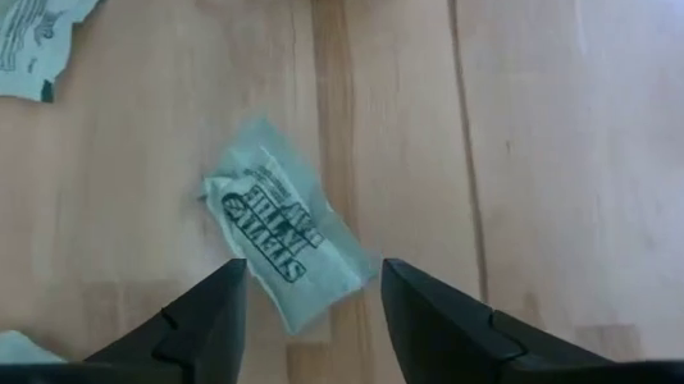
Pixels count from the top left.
Forward distance along the gripper's pointing direction, fingertips to the pale green-and-white paper packet at pixel (21, 53)? (in centimetres)
The approach-axis offset between the TCP and the pale green-and-white paper packet at pixel (21, 53) is 3.9 cm.
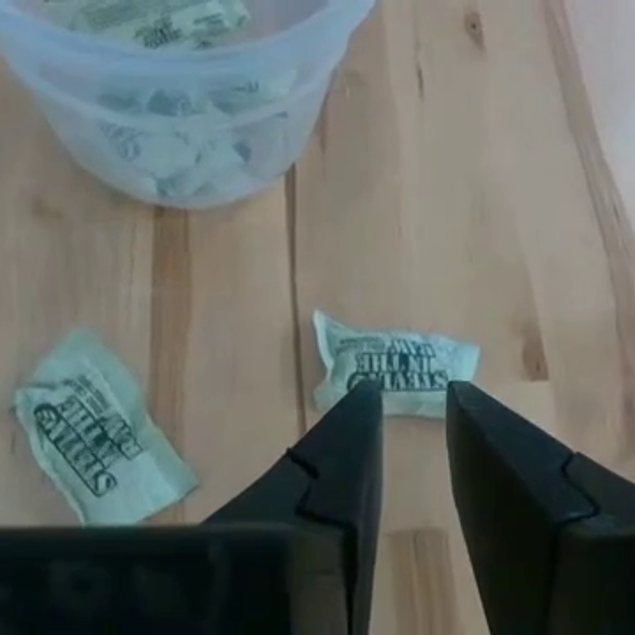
Forward distance along the gripper's pointing direction, fingertips to the pale green packet at pixel (119, 473)? (in centimetres)
The approach-axis offset between the TCP and the pale green packet at pixel (119, 473) is 3.6 cm.
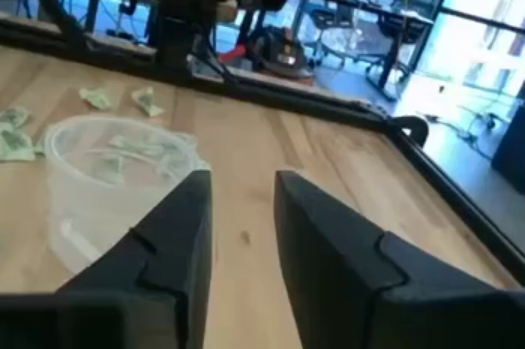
Forward distance along the gripper's pointing direction, fingertips to the container at pixel (122, 161)? (in centimetres)
The approach-axis offset between the TCP and the container at pixel (122, 161) is 24.6 cm.
